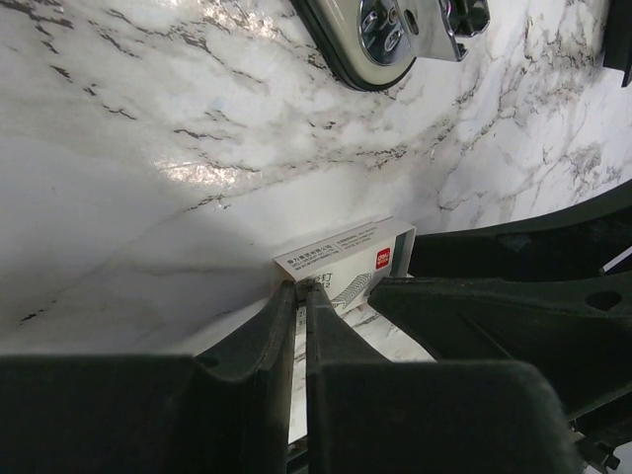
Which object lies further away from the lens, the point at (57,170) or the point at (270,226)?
The point at (270,226)

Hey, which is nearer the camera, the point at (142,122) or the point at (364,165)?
The point at (142,122)

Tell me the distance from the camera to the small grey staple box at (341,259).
About 146 mm

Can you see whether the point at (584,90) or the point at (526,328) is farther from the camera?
The point at (584,90)

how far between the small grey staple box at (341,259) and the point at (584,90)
About 256 mm

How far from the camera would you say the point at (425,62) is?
About 152 mm

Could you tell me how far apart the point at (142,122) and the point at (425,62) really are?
About 111 mm

